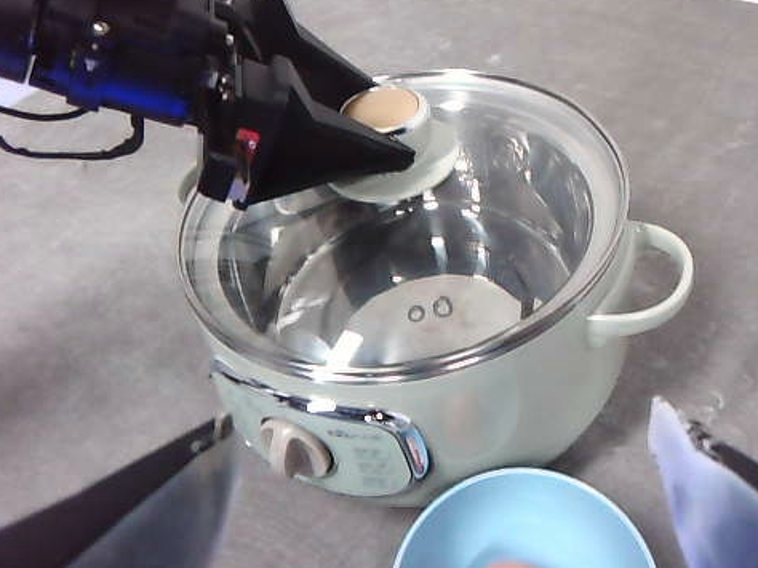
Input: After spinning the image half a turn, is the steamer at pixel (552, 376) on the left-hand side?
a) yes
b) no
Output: a)
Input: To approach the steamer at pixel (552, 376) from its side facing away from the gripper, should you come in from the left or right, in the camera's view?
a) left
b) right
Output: b)
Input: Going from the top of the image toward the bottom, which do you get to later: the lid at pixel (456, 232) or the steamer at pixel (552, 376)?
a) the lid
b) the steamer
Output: b)
